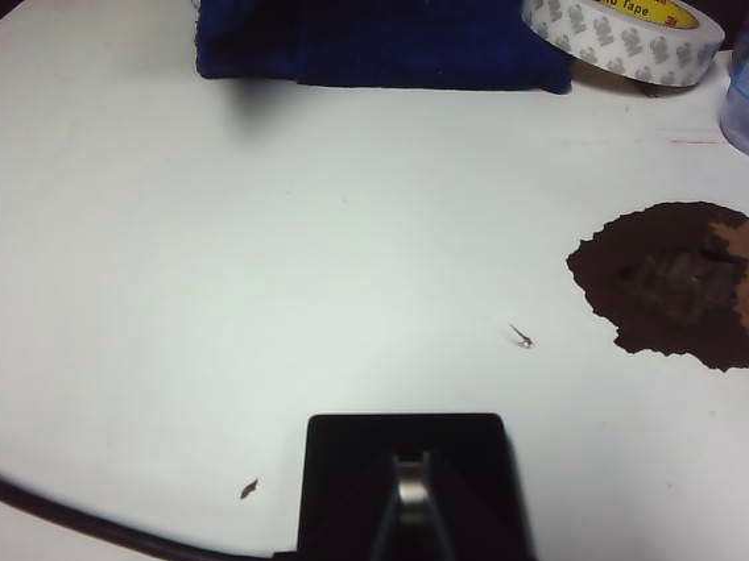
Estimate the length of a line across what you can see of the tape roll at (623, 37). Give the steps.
True span ≈ 9.6 cm
Edges: (553, 44), (720, 44)
Span in pixels = 720 − 553 = 167 px
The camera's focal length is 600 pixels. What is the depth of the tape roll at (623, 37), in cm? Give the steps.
Distance from the camera = focal length × true span / span in pixels = 600 × 9.6 / 167 = 34.5 cm
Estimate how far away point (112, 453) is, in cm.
17.5
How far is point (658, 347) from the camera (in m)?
0.21
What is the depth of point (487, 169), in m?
0.29
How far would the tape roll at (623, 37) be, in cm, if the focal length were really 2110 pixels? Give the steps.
Distance from the camera = focal length × true span / span in pixels = 2110 × 9.6 / 167 = 121.3 cm
